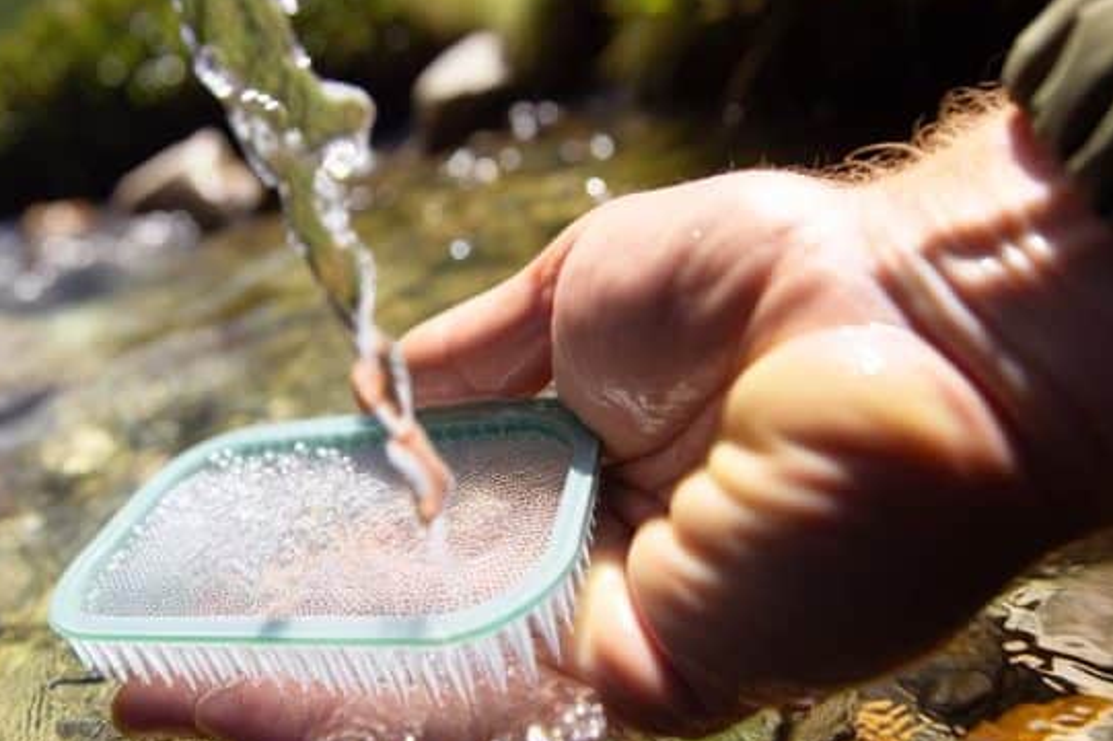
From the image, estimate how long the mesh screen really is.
around 2.8 inches

